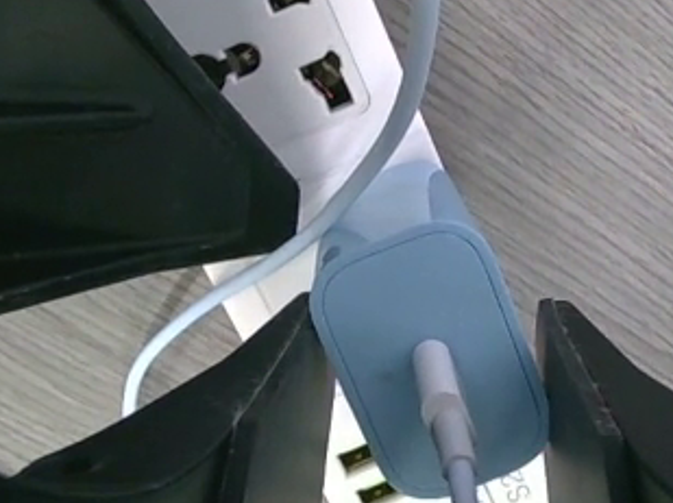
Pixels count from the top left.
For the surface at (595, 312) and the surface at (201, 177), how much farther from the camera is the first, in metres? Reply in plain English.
About 0.061 m.

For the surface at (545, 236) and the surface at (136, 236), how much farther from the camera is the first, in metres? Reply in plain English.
About 0.058 m.

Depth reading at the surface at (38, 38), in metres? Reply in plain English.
It's about 0.115 m away.

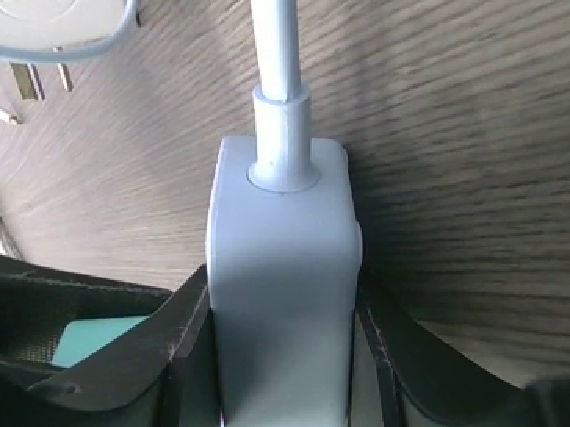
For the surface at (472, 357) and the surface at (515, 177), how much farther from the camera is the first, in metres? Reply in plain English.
About 0.026 m.

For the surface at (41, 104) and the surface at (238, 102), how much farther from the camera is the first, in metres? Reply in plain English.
About 0.186 m.

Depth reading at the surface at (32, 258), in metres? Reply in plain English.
It's about 0.618 m away.

